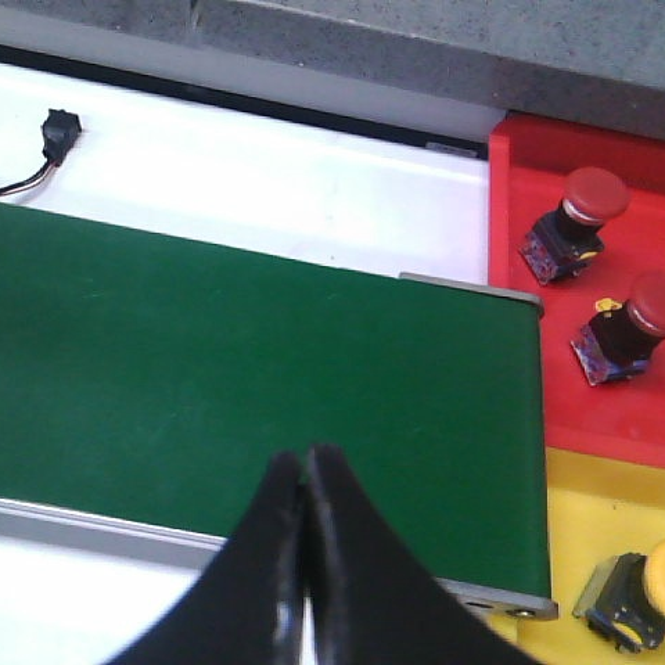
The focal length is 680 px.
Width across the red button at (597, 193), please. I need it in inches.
approximately 1.4 inches
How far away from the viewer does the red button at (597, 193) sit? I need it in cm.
approximately 39.3 centimetres
